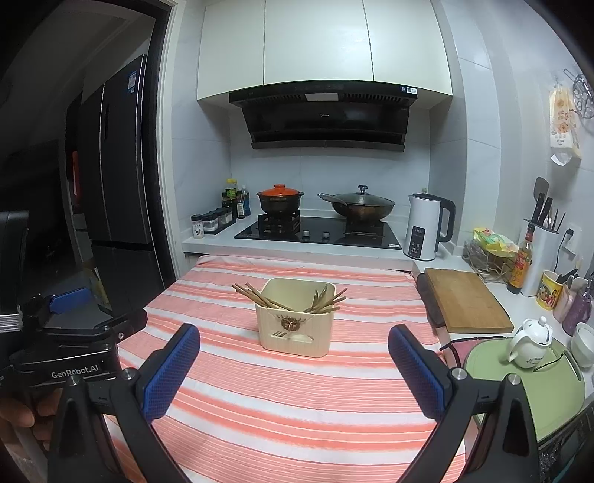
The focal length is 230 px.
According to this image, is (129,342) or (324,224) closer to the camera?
(129,342)

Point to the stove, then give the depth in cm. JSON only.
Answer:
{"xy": [319, 232], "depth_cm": 108.8}

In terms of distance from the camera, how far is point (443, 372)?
0.069m

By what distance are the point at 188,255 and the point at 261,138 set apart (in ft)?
2.532

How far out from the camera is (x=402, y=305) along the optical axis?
61.1cm

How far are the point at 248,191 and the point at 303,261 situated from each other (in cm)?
79.3

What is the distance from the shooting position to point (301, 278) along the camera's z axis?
79.3 centimetres

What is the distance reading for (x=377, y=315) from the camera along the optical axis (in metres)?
0.583

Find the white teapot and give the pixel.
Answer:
(529,340)

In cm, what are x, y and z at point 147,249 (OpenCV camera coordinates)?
(-76.3, -4.0, 102.2)

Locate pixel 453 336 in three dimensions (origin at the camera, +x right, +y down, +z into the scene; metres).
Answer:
(0.358, 0.178, 0.394)

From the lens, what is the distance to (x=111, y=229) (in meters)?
1.068

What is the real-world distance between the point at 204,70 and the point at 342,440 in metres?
1.497

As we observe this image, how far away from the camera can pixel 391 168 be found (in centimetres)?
118.4

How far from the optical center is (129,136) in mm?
797

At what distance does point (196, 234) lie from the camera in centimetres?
104.2

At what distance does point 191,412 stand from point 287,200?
0.965m

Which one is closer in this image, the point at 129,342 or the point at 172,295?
the point at 129,342

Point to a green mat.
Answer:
(527, 386)

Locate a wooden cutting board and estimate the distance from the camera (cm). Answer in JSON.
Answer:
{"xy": [466, 301], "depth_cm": 47.8}

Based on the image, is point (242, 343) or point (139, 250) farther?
point (139, 250)
